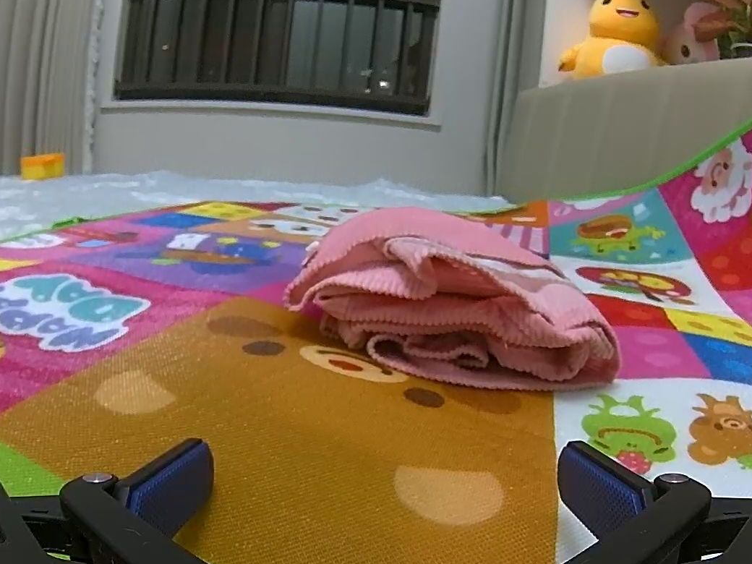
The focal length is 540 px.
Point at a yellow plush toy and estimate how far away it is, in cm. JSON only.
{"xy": [625, 27], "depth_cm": 116.5}
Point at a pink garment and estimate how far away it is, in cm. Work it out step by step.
Position in the image: (439, 298)
Endpoints: (306, 263), (616, 341)
Size in the image = √((616 - 306)² + (341 - 263)²) = 320 px
Real size ≈ 16.3 cm
Depth = focal length · real size / size in the image = 540 · 16.3 / 320 = 27.5 cm
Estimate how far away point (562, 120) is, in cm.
111.1
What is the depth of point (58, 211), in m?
0.663
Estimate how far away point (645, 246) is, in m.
0.671
